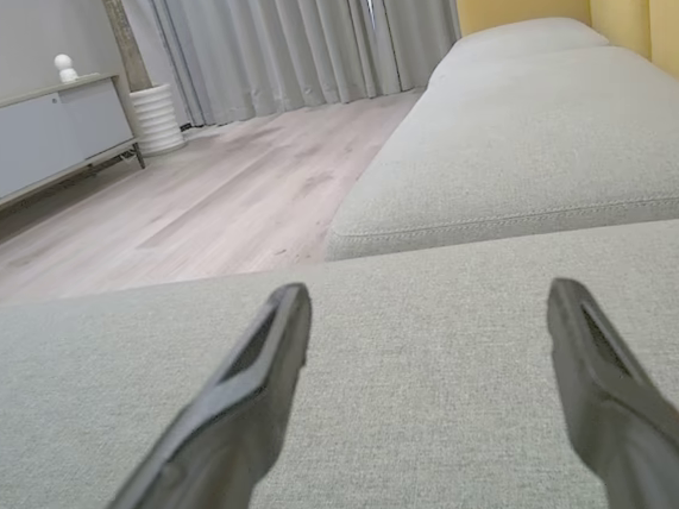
Of the surface at x=146, y=310 and the surface at x=64, y=94, which has the smaller depth?
surface at x=146, y=310
Please tell me the depth of the surface at x=51, y=498 as seen from the camera. (Unit: inches) No need to be exact. Leave out the unit.
12
How far is the surface at x=146, y=310 away from the surface at x=314, y=440? (Unit: inches) No need to be exact. Leave out the unit.
10
Please compare the surface at x=314, y=440 and the surface at x=387, y=102 and say which is nearer to the camera.
surface at x=314, y=440
Can you tell how far the surface at x=138, y=352 is from the camera? (Unit: inches) No need to be exact. Leave out the unit.
17
If you stretched a string from the surface at x=387, y=102 straight to the surface at x=64, y=94, how long would it be? (Unit: inches) No need to be exact. Leave out the unit.
65
What's the camera's distance to the surface at x=261, y=83? (Unit: inches) No need to be exact. Leave out the unit.
156
